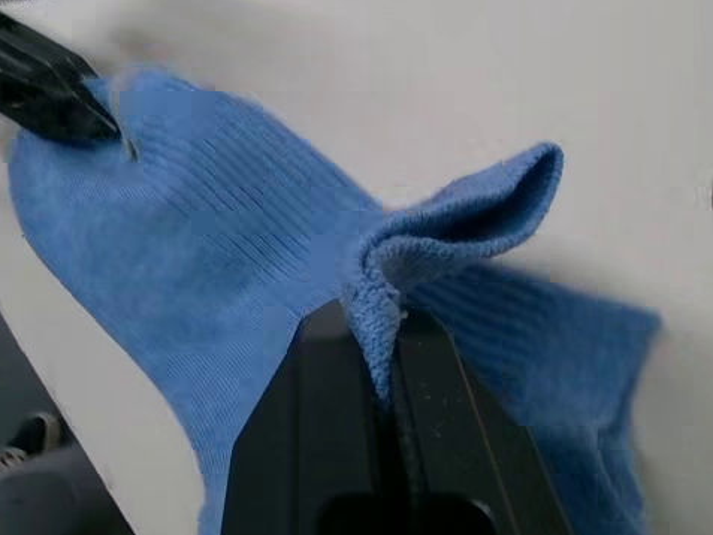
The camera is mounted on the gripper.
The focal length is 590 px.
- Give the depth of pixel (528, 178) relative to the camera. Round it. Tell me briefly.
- 11 cm or so.
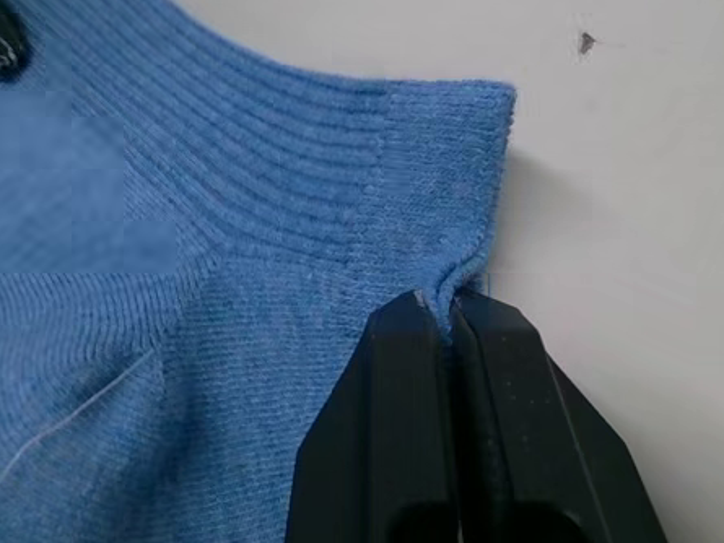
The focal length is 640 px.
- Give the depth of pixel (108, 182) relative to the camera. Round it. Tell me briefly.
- 13 cm or so.
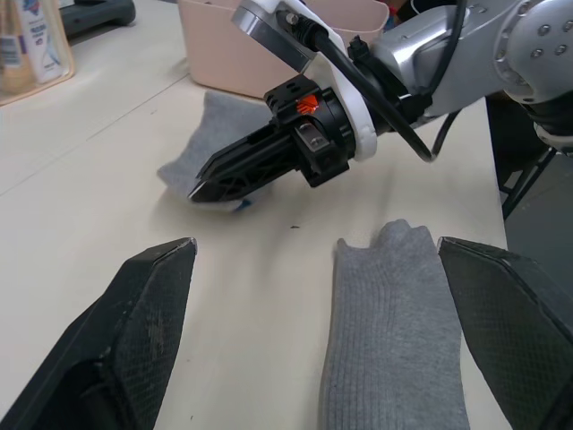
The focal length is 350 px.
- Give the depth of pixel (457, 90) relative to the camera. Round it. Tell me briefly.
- 20 cm or so.
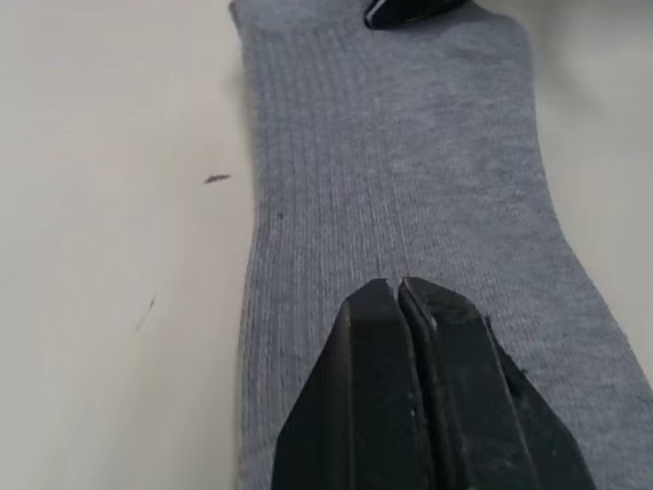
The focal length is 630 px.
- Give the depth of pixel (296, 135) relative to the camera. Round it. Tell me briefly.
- 17 cm or so.
